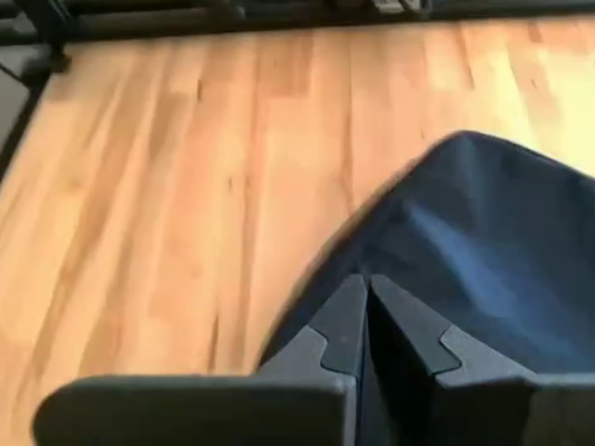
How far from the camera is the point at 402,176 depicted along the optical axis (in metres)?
0.367

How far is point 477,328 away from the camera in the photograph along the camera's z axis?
0.944 ft

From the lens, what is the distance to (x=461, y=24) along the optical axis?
0.456 meters

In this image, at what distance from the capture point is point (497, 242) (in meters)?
0.322

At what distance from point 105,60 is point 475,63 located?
0.437 meters

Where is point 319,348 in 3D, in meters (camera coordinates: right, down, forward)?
(0.004, 0.020, 0.065)

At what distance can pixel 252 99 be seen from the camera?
1.455ft

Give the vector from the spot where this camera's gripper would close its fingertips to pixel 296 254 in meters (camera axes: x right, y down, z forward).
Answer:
(-0.019, 0.008, 0.241)

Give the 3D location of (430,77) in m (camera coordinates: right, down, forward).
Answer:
(0.145, -0.158, 0.424)

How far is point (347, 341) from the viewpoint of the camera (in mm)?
67

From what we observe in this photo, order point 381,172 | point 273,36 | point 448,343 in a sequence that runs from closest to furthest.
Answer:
point 448,343
point 381,172
point 273,36

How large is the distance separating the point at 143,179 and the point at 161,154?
1.29 inches

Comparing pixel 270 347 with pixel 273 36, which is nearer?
pixel 270 347

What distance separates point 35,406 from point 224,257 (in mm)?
180

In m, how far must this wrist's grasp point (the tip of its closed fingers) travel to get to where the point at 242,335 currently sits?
0.235

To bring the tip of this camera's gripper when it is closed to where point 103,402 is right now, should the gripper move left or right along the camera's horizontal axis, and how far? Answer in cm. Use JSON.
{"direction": "left", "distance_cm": 3.6}

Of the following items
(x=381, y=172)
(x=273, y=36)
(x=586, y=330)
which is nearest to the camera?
(x=586, y=330)

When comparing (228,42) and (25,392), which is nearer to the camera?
(25,392)

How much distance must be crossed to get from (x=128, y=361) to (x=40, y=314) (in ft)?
0.316

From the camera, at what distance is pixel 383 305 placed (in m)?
0.084

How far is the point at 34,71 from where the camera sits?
0.513 meters

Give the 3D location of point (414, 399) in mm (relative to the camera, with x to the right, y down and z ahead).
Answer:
(20, 30, 66)

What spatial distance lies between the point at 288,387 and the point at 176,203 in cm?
37.6

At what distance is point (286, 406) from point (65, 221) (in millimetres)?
429

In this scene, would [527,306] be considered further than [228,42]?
No

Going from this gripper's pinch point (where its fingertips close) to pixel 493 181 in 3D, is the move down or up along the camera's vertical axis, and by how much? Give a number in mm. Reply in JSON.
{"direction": "up", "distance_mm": 56}

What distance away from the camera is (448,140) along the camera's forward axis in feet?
1.222
